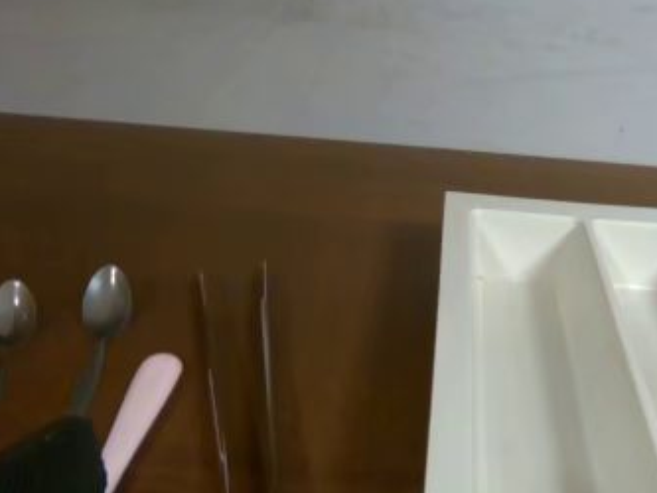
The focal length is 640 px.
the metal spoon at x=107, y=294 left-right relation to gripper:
left
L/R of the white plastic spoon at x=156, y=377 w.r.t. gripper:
left
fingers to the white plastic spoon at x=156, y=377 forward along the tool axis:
19.3 centimetres
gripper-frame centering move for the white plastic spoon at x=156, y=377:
13.3 centimetres left, 14.9 centimetres down
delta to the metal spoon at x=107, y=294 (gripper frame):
17.7 centimetres left, 13.1 centimetres down, 24.4 centimetres forward
